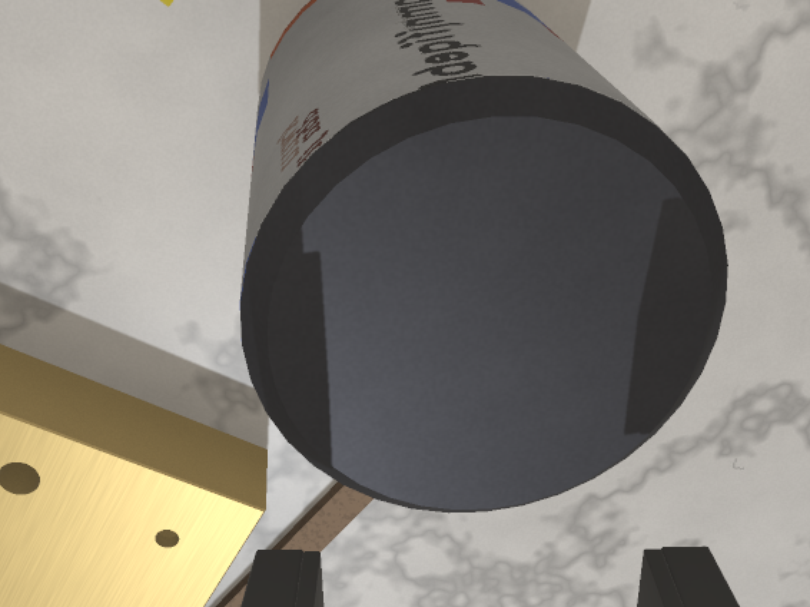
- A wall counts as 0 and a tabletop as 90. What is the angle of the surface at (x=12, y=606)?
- 90 degrees
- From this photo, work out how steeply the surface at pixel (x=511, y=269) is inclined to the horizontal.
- 0 degrees
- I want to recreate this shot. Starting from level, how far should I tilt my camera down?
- 62 degrees
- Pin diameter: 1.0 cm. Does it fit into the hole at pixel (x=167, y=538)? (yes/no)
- no
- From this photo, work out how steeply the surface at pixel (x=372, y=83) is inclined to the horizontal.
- 90 degrees
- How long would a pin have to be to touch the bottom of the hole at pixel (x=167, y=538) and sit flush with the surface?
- 0.4 cm
